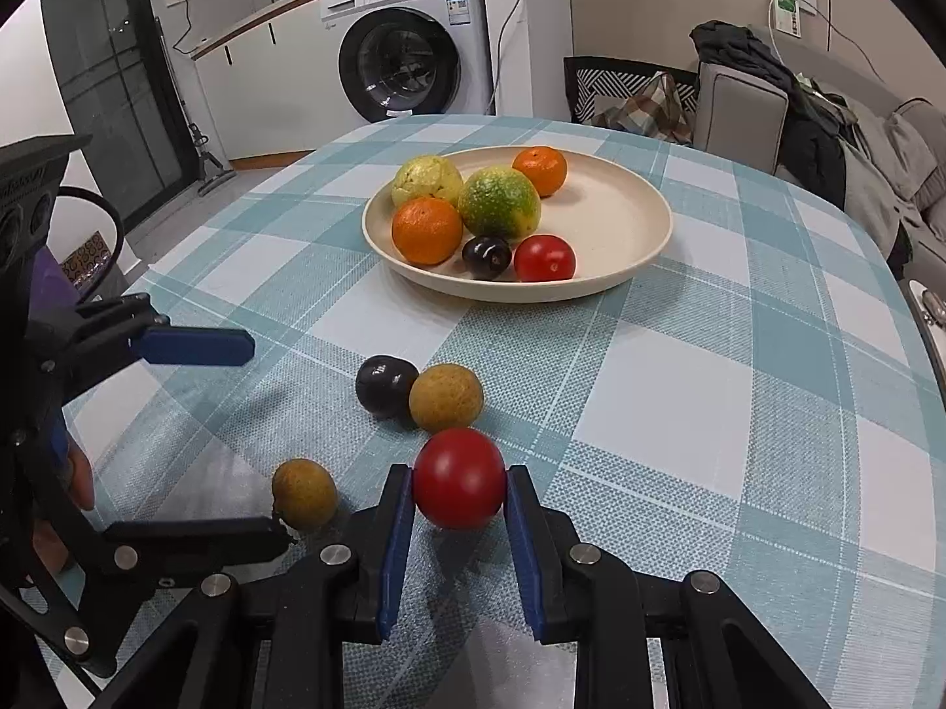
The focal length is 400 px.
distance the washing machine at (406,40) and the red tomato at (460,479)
159.7cm
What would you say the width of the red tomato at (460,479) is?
2.7cm
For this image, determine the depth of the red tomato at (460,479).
11.0cm
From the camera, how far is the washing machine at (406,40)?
106.2cm
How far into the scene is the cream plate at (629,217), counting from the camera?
24.1cm
